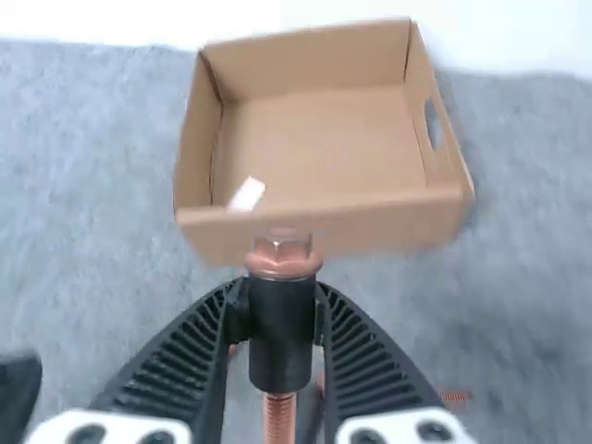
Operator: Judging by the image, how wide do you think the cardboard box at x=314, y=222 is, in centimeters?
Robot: Somewhere near 19.9 cm.
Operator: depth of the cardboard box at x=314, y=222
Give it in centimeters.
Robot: The cardboard box at x=314, y=222 sits about 26.5 cm away.
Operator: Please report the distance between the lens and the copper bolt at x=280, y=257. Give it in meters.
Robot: It's about 0.115 m away.
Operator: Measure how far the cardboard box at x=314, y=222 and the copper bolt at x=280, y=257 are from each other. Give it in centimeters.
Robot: Around 15.1 cm.
